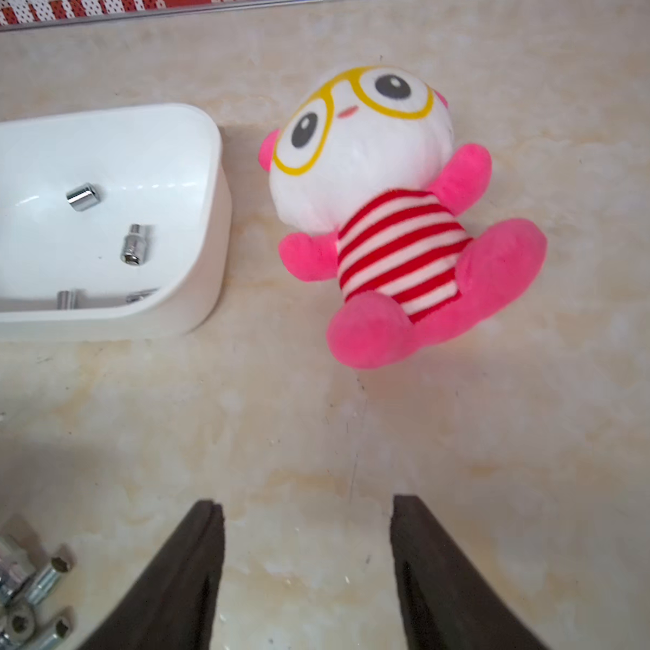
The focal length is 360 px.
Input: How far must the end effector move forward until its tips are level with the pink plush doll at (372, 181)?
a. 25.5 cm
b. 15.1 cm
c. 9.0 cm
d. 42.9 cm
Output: b. 15.1 cm
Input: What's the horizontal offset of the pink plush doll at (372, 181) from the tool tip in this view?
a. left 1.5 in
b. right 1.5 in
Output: b. right 1.5 in
